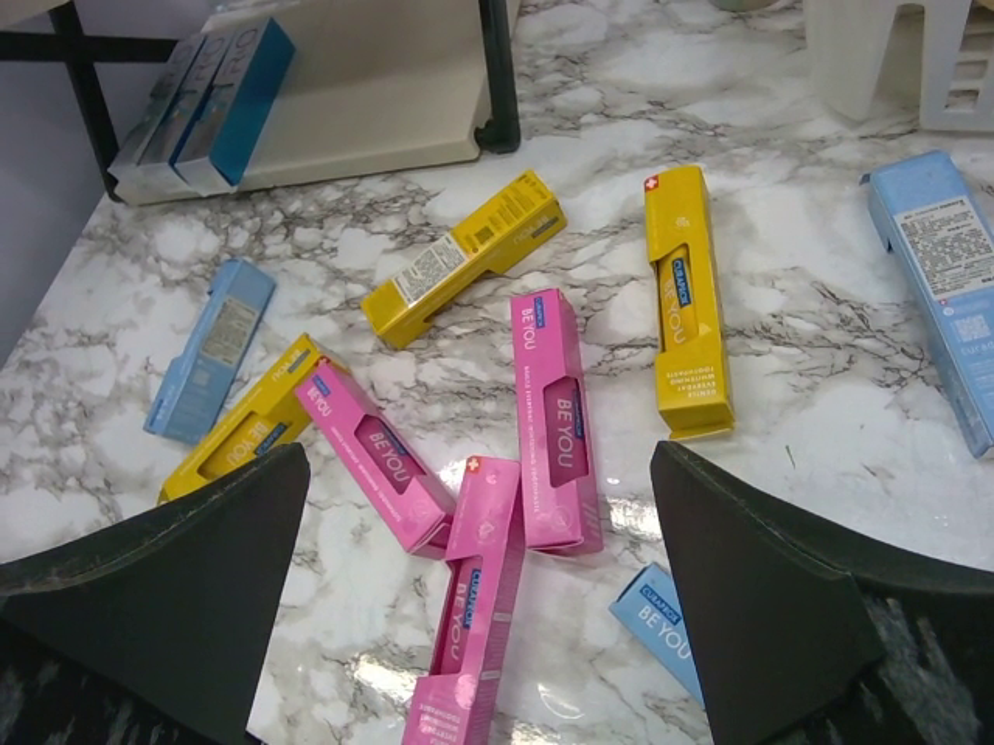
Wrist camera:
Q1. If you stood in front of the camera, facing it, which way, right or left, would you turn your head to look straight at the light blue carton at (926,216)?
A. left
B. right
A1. A

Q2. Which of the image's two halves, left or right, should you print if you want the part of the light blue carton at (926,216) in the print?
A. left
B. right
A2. B

